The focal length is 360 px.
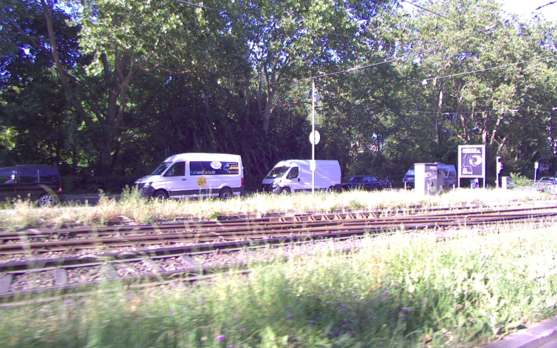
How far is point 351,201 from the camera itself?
49.1 feet

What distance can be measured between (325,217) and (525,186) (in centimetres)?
1982

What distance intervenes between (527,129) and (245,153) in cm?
4925

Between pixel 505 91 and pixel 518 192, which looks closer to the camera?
pixel 518 192

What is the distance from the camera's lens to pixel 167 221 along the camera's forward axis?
10.2m

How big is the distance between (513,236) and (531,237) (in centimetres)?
36

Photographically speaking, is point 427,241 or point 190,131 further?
point 190,131

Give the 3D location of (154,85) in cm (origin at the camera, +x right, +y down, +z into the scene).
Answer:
(-885, -602, 2492)

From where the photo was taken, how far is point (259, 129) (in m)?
28.9

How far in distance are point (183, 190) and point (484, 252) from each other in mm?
14683

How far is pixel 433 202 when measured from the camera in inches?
707

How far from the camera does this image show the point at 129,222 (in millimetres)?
9589

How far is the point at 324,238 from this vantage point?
8563 millimetres

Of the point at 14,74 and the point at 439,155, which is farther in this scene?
the point at 439,155

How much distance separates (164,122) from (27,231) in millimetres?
16083

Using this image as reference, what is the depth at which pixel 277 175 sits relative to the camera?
22.2 metres

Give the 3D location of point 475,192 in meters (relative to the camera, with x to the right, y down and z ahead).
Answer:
(11.70, 1.05, 22.06)

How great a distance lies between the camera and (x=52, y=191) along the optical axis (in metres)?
14.8

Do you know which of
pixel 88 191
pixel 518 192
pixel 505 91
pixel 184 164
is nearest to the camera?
pixel 184 164

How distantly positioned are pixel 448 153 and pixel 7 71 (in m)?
51.4

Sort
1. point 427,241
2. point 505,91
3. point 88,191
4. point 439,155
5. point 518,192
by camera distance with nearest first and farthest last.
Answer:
1. point 427,241
2. point 88,191
3. point 518,192
4. point 505,91
5. point 439,155

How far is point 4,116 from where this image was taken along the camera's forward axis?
17.1 m

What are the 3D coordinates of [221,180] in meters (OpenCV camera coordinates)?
(-3.09, 0.33, 19.33)
